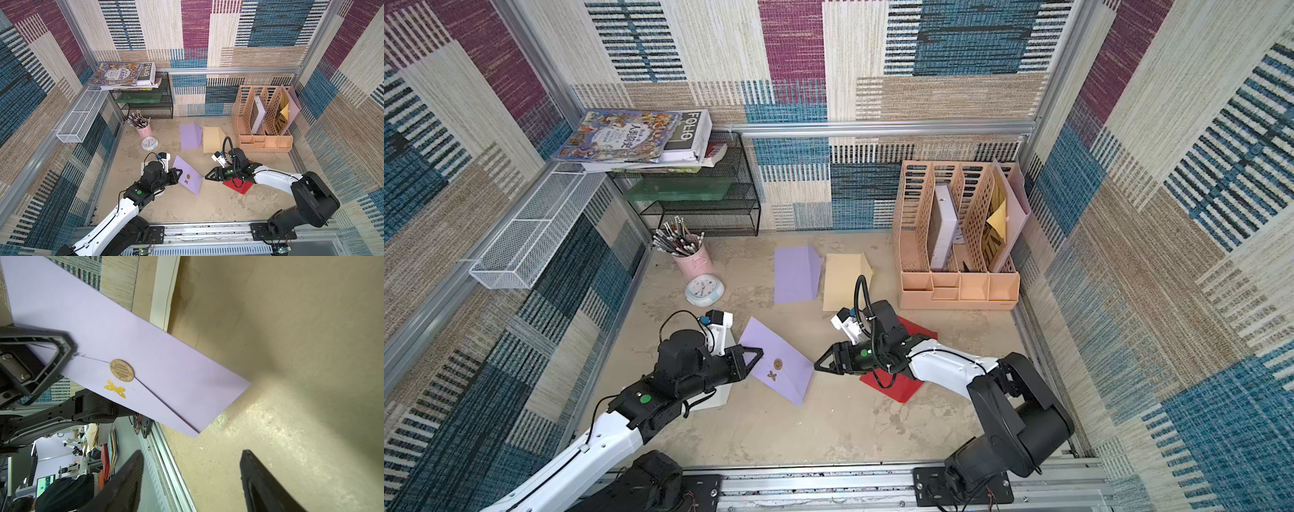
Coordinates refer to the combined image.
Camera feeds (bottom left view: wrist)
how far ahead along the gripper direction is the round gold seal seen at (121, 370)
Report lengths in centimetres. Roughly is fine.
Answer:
approx. 7cm
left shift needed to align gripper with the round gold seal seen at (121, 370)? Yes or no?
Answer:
yes
